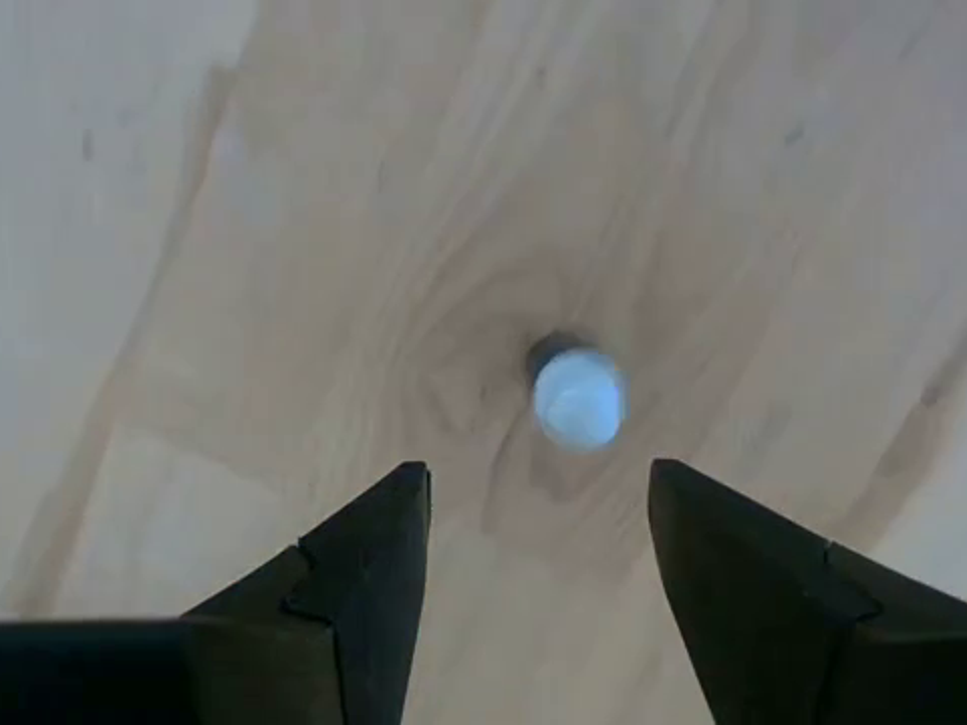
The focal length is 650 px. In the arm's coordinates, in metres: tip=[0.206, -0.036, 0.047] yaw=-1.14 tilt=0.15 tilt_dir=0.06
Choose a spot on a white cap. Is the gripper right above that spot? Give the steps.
White cap: at (577, 395)
Going straight down, the gripper lands at: (503, 397)
Error right in the picture ≈ 0.012 m
Error up in the picture ≈ 0.009 m
Picture right, in the arm's axes = (cos(yaw), sin(yaw)) = (cos(-1.14), sin(-1.14)) = (0.418, -0.909)
Picture up, in the arm's axes = (-sin(yaw), cos(yaw)) = (0.909, 0.418)
Move = error right × picture right + error up × picture up = 0.012 × (0.418, -0.909) + 0.009 × (0.909, 0.418) = (0.013, -0.007) m
Goal = tip + move = (0.206, -0.036) + (0.013, -0.007) = (0.219, -0.043) m
Length of the move = √(0.013² + (-0.007)²) = 0.015 m
Lined up (within 0.02 m)? 0.015 < 0.02, so yes
